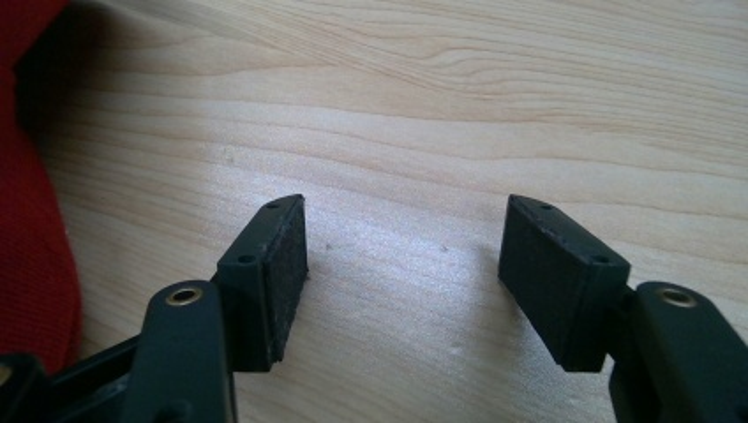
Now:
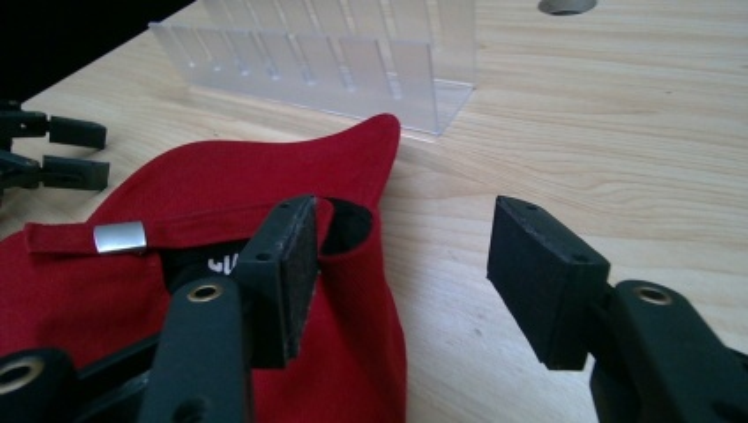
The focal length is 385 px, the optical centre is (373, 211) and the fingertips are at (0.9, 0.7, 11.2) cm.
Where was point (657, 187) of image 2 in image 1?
[509, 56]
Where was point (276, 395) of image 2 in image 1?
out of view
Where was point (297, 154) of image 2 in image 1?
out of view
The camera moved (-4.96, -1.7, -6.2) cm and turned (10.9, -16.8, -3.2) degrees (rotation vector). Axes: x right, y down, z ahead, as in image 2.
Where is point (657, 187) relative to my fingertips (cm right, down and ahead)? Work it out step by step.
In image 1: (509, 56)
Lens distortion: small
Without the rotation = (509, 56) rotated by (-10.9, 16.8, 3.2) degrees = (650, 130)
Disparity in y = 130 − 187 = -57 px
Pixels from centre = 130 − 211 = -81 px
Depth = (focal length × move down − pixels from centre × move ahead) ÷ disparity = (385 × (-1.7) − (-81) × (-6.2)) ÷ (-57) = (-654.5 − 502.2) ÷ (-57) = -1156.7 ÷ (-57) = 20.3 cm
Right of the camera ≈ 15.1 cm
Down from the camera ≈ -1.3 cm
Offset = (right, down, depth) − fingertips = (15.1, -1.3, 20.3) − (0.9, 0.7, 11.2) = (14.2, -2.0, 9.1) cm
Between the fingers? no
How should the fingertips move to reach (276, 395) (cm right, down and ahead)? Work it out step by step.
In image 1: out of view, so can't triangulate
Depth by eye ≈ 14.8 cm
Right of the camera = (x − centre x) × depth ÷ focal length = (276 − 373) × 14.8 ÷ 385 = -3.7 cm
Down from the camera = (y − centre y) × depth ÷ focal length = (395 − 211) × 14.8 ÷ 385 = 7.1 cm
Offset = (right, down, depth) − fingertips = (-3.7, 7.1, 14.8) − (0.9, 0.7, 11.2) = (-4.6, 6.4, 3.6) cm
Between the fingers? no
